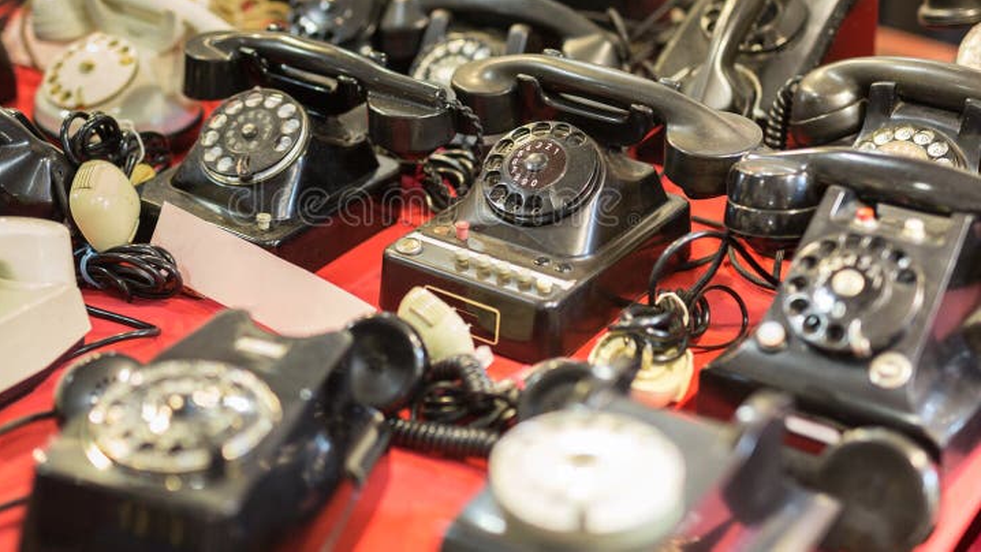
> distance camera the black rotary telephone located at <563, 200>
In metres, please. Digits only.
1.28
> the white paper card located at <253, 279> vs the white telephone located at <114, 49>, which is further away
white telephone
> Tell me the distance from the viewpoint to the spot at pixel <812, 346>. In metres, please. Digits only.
1.13
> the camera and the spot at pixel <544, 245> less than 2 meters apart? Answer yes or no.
yes
